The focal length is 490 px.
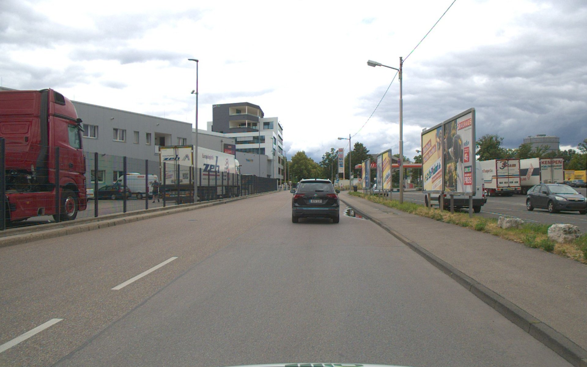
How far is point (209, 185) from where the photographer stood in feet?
112

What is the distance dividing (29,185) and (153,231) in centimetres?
404

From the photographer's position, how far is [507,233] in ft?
40.7

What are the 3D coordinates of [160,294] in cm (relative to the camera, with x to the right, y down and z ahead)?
(-189, 150, 677)

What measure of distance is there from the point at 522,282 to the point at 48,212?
41.7 feet

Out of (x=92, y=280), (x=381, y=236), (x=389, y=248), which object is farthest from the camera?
(x=381, y=236)

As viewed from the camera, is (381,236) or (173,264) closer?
(173,264)

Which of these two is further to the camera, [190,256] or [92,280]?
[190,256]

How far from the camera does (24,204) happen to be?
13.1 metres

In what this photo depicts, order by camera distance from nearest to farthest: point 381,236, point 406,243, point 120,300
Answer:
point 120,300 → point 406,243 → point 381,236

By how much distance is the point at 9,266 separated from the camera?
8696 mm

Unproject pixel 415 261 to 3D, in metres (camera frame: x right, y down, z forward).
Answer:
(2.31, 1.52, 9.72)

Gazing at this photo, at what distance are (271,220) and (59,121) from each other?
8675 mm

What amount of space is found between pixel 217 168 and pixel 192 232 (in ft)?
92.0

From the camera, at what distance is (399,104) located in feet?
95.5

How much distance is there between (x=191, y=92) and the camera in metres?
32.9

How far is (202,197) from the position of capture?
3199 cm

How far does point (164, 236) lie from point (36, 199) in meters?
3.70

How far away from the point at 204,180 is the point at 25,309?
26908 mm

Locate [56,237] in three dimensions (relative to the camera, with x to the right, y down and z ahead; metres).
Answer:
(-6.37, 1.42, 12.97)

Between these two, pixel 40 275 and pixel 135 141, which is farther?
pixel 135 141

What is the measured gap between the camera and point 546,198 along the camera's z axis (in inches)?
1021

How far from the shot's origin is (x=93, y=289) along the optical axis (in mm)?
7021
